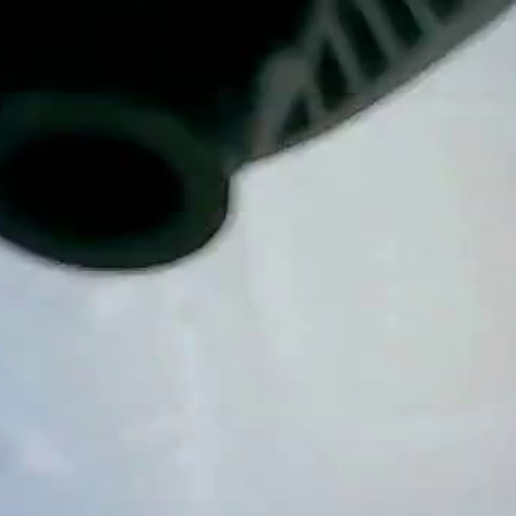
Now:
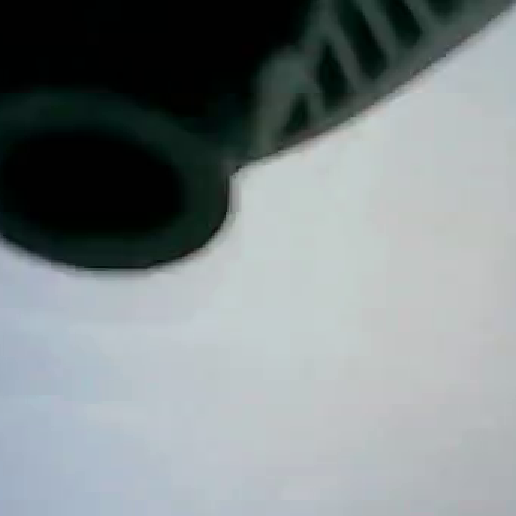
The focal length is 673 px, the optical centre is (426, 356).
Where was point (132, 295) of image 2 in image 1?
out of view
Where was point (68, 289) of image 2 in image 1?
out of view
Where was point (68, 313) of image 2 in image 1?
out of view
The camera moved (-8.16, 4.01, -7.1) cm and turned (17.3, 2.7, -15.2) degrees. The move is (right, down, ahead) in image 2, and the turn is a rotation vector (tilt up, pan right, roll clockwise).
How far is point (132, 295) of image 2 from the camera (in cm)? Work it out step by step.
Match in image 1: out of view, so can't triangulate
Depth by eye ≈ 30.0 cm
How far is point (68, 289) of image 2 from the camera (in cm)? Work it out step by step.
Match in image 1: out of view, so can't triangulate
Depth by eye ≈ 29.9 cm
